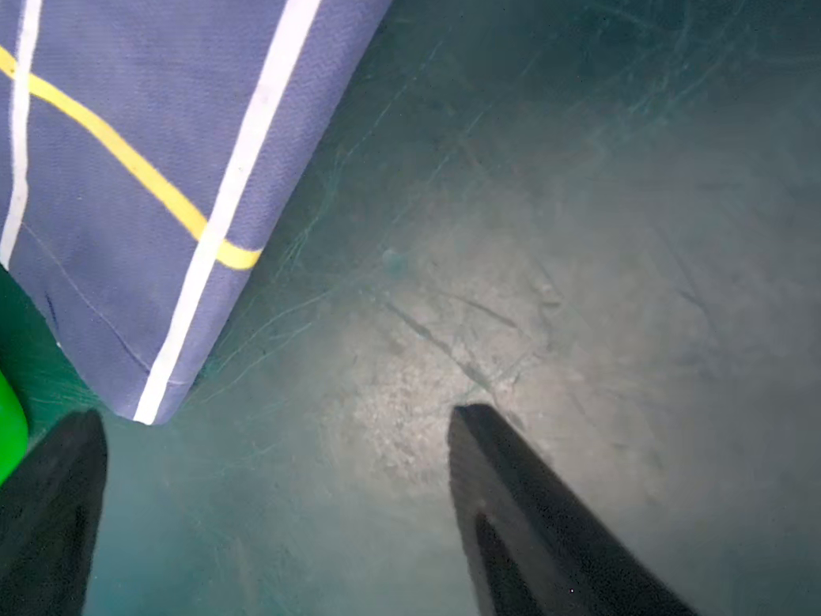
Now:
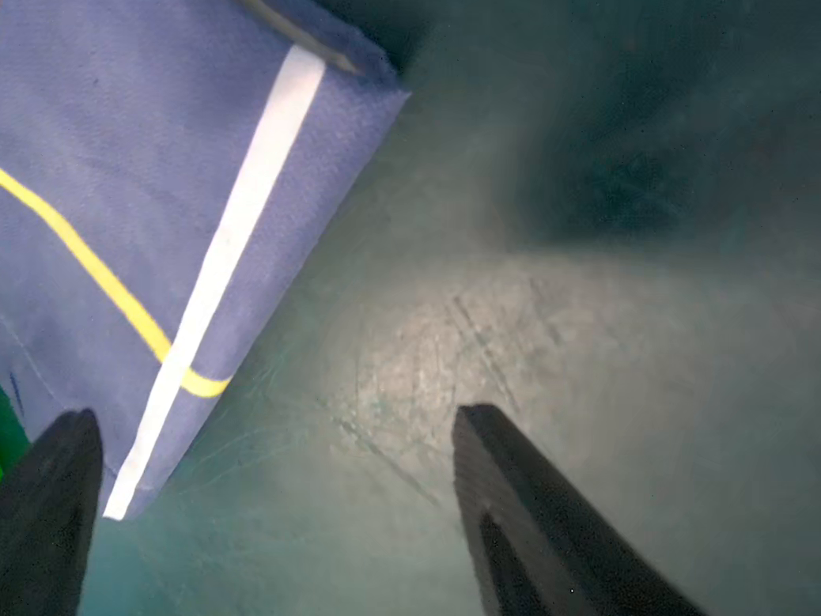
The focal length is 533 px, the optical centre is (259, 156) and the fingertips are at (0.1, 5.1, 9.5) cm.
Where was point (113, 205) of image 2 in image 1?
[156, 99]
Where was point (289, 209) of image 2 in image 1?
[320, 58]
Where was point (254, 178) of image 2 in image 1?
[289, 33]
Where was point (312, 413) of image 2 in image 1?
[335, 283]
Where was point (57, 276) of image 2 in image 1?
[97, 185]
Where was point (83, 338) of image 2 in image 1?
[120, 242]
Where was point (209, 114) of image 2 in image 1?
out of view
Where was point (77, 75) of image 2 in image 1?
out of view
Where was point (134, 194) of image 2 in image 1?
[177, 82]
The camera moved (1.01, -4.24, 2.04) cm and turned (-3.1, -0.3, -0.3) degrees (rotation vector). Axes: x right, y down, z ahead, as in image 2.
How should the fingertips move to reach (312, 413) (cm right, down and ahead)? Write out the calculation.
In image 1: (335, 283)
Lens distortion: small
Without the rotation = (335, 283) rotated by (3.1, 0.3, 0.3) degrees = (336, 253)
Disparity in y = 253 - 413 = -160 px
Pixels from centre = 253 - 156 = 97 px
Depth = (focal length * move down - pixels from centre * move ahead) / disparity = (533 * (-4.24) - 97 * 2.04) / (-160) = (-2259.92 - 197.88) / (-160) = -2457.8 / (-160) = 15.4 cm
Right of the camera ≈ 1.5 cm
Down from the camera ≈ 6.9 cm
From the fingertips = (right, down, depth) - fingertips = (1.5, 6.9, 15.4) - (0.1, 5.1, 9.5) = (1.4, 1.8, 5.9) cm
Between the fingers? no
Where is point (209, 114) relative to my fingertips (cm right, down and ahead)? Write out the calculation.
In image 1: out of view, so can't triangulate
Depth by eye ≈ 13.1 cm
Right of the camera = (x - centre x) * depth / focal length = (209 - 259) * 13.1 / 533 = -1.2 cm
Down from the camera = (y - centre y) * depth / focal length = (114 - 156) * 13.1 / 533 = -1.0 cm
From the fingertips = (right, down, depth) - fingertips = (-1.2, -1.0, 13.1) - (0.1, 5.1, 9.5) = (-1.3, -6.1, 3.6) cm
Between the fingers? no
